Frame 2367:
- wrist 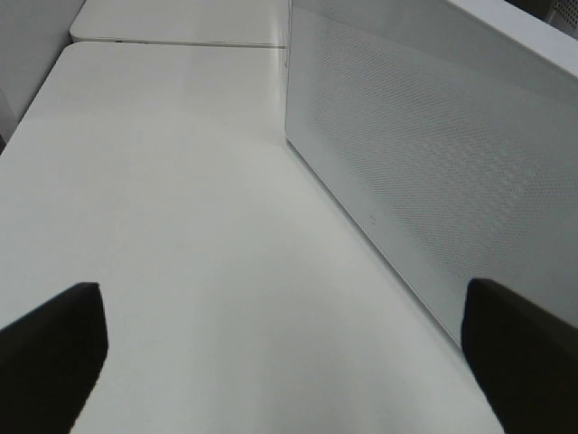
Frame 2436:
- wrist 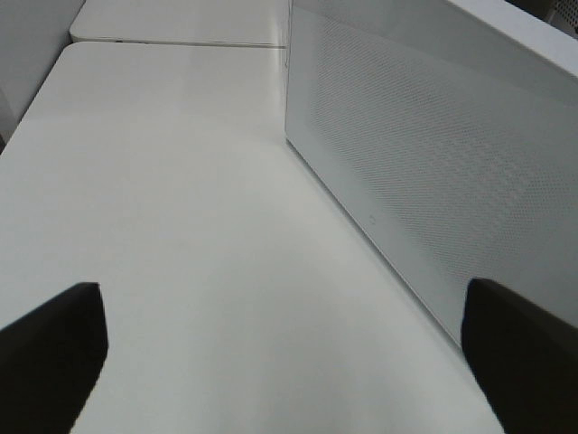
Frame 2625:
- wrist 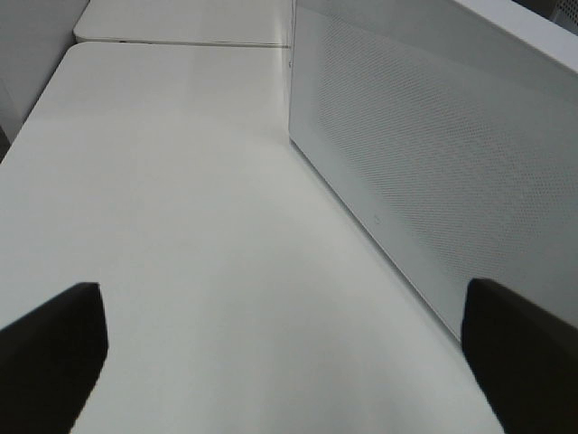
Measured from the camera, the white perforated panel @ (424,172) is 341 millimetres away.
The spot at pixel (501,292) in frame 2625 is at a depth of 109 millimetres.
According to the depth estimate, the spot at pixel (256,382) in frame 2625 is 350 millimetres from the camera.
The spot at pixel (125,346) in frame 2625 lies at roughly 367 millimetres from the camera.
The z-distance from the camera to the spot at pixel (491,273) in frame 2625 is 314 millimetres.
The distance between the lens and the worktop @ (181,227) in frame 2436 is 450 millimetres.
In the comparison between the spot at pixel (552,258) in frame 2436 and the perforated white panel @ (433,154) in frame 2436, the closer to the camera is the spot at pixel (552,258) in frame 2436.
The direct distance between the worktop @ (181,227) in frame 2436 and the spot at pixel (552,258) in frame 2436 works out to 321 millimetres.
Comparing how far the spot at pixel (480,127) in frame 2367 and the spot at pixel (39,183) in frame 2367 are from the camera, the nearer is the spot at pixel (480,127) in frame 2367.
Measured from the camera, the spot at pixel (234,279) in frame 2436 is 411 millimetres away.
